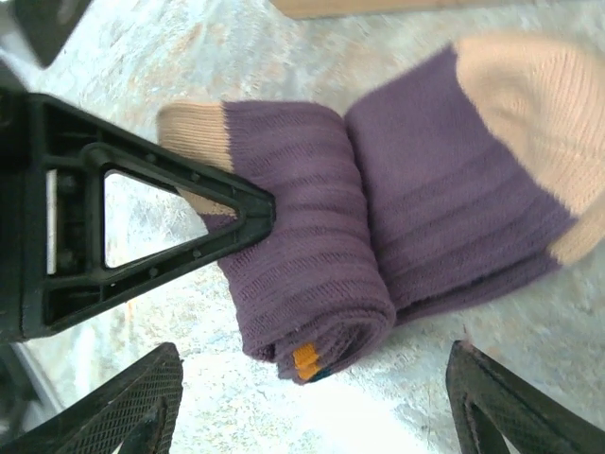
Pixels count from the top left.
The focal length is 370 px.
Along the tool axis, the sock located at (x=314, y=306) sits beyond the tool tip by 0.8 inches.
